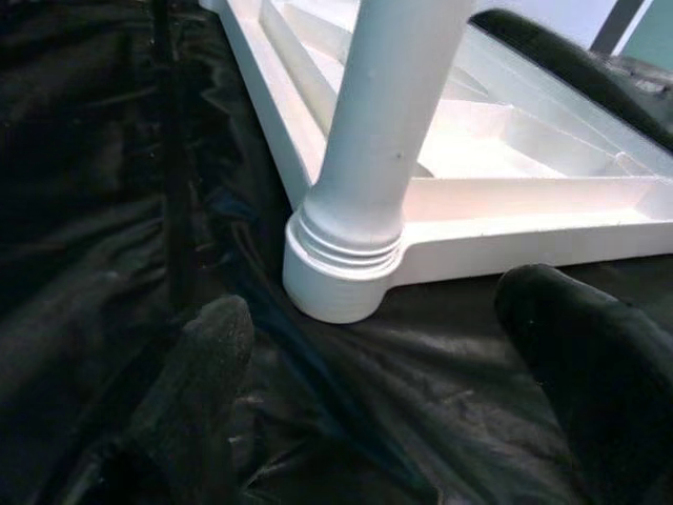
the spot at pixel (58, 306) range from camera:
15.8 centimeters
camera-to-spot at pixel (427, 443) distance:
15.4 centimeters
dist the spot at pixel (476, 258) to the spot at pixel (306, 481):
12.7 centimeters
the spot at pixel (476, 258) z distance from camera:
20.9 centimeters
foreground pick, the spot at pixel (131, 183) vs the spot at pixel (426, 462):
the spot at pixel (426, 462)
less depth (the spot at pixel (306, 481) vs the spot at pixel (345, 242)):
the spot at pixel (306, 481)
